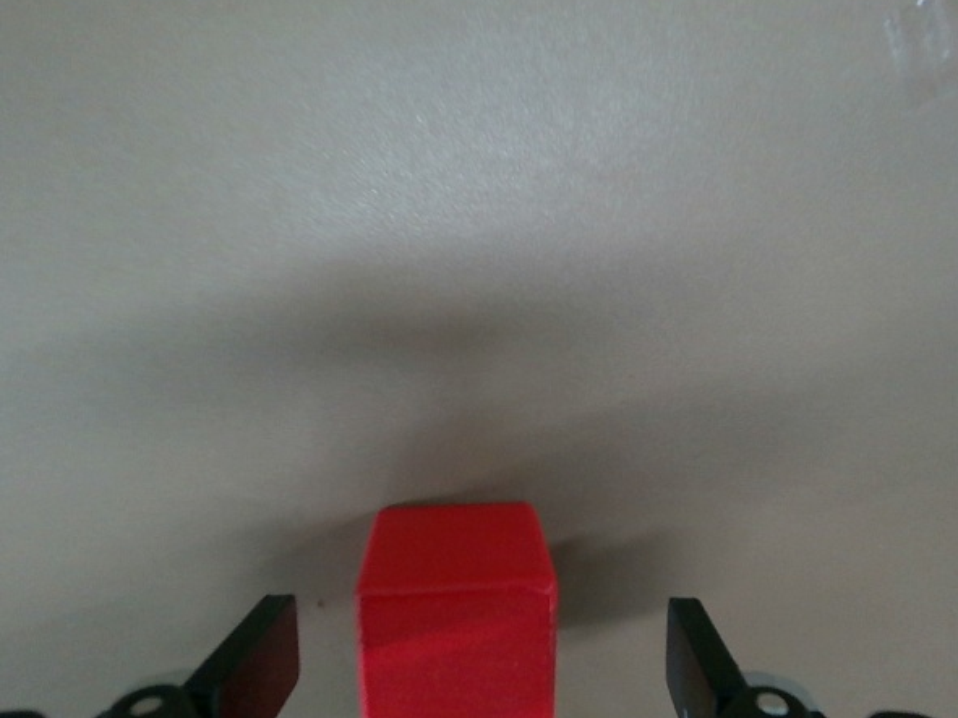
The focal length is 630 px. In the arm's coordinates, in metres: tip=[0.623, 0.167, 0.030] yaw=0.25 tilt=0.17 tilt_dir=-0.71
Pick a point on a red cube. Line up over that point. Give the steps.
Red cube: pixel (454, 647)
Where the gripper would land: (484, 612)
Offset right in the picture ≈ -0.008 m
Offset up in the picture ≈ -0.003 m
Picture right, in the arm's axes = (cos(yaw), sin(yaw)) = (cos(0.25), sin(0.25)) = (0.969, 0.247)
Picture up, in the arm's axes = (-sin(yaw), cos(yaw)) = (-0.247, 0.969)
Move = offset right × picture right + offset up × picture up = -0.008 × (0.969, 0.247) + (-0.003) × (-0.247, 0.969) = (-0.007, -0.005) m
Target = tip + move = (0.623, 0.167) + (-0.007, -0.005) = (0.616, 0.162) m
Length of the move = √((-0.007)² + (-0.005)²) = 0.009 m
Lined up already (within 0.02 m)? 0.009 < 0.02, so yes
